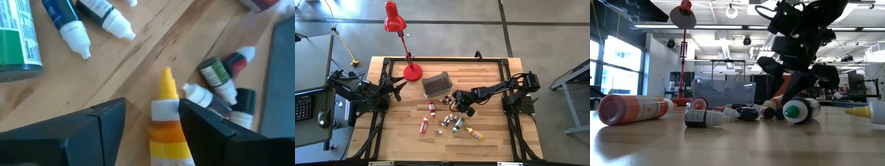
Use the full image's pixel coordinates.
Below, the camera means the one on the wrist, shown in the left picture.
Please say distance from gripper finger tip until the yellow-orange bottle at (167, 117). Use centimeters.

1.5

